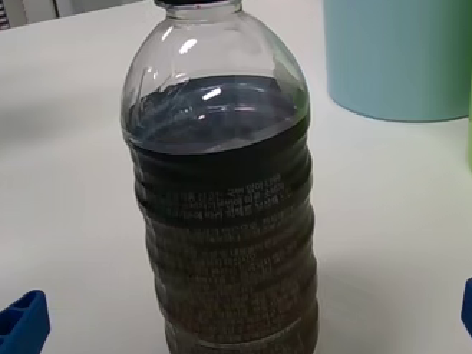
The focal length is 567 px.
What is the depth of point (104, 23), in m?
0.81
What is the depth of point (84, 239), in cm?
34.5
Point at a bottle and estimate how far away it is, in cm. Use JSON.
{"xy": [221, 174], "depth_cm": 18.2}
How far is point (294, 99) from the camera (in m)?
0.19
